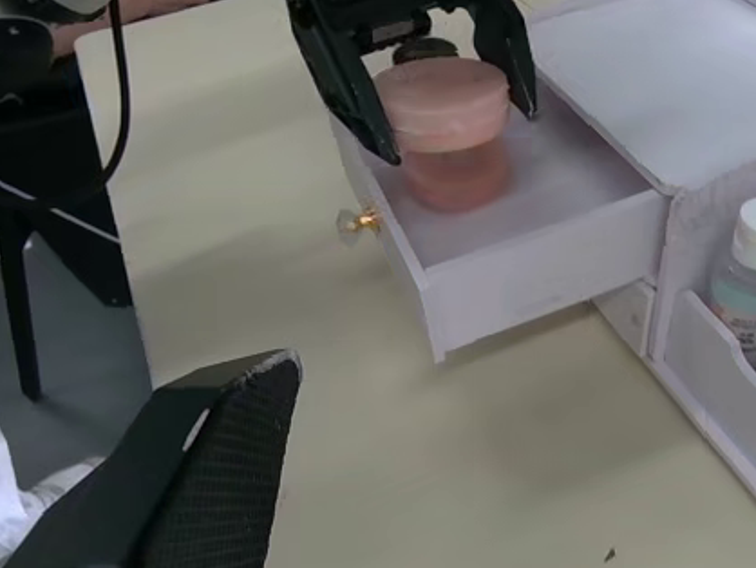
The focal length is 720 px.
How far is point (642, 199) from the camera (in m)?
0.289
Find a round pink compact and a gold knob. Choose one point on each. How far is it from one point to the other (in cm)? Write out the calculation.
Round pink compact: pixel (447, 104), depth ≈ 28.6 cm
Gold knob: pixel (351, 225), depth ≈ 31.8 cm
Offset across the image ≈ 6.3 cm
Depth offset = 31.8 − 28.6 = 3.2 cm
Distance = √(offset across the image² + depth offset²) = √(6.3² + 3.2²) = 7.1 cm
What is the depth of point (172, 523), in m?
0.063
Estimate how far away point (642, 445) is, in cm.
34.0
